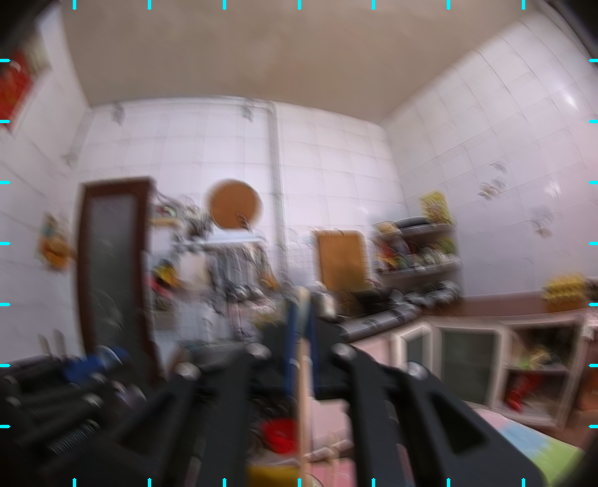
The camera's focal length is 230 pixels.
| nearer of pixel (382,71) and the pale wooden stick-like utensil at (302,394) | pale wooden stick-like utensil at (302,394) |
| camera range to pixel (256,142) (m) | 1.69 |
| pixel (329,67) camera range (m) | 1.46 |
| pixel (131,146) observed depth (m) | 1.31 |
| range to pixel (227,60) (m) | 1.25 |
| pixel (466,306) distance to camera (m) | 1.28 |
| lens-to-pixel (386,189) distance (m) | 2.13 |
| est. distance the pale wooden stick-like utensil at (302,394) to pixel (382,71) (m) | 2.23 |
